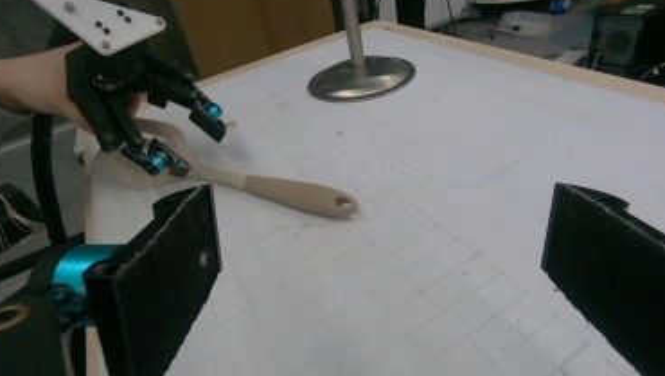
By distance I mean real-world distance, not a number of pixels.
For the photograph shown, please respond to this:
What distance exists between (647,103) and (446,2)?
2519 mm

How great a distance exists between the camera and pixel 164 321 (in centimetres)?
7.2

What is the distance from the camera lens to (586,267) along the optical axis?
0.08m

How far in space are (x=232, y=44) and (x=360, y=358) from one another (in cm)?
202.2

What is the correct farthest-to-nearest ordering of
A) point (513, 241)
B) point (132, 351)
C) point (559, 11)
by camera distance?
1. point (559, 11)
2. point (513, 241)
3. point (132, 351)

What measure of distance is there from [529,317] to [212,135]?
12.29 inches

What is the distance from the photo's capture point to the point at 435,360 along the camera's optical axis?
206 mm

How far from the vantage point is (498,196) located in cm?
29.7

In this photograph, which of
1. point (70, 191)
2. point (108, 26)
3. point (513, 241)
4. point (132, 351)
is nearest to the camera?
point (132, 351)

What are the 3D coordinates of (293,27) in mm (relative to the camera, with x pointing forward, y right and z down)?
(2073, -203, -849)

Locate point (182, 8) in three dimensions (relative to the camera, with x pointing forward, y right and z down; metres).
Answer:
(1.819, -0.696, -0.835)

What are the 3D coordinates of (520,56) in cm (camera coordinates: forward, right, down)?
(50.3, 24.5, -17.1)

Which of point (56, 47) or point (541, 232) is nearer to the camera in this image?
point (541, 232)

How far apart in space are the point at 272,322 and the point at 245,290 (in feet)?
0.12

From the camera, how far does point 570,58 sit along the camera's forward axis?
1726 mm

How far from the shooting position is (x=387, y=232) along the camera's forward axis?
28.9 centimetres

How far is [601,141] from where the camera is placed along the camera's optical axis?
0.33 m

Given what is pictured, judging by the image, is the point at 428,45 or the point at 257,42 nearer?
the point at 428,45

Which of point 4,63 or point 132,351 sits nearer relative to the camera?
point 132,351

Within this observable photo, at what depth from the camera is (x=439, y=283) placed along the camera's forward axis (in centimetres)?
24.5

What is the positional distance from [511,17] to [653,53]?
1334mm

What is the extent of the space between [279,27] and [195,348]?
2039 millimetres

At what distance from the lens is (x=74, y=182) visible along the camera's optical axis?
2023 mm
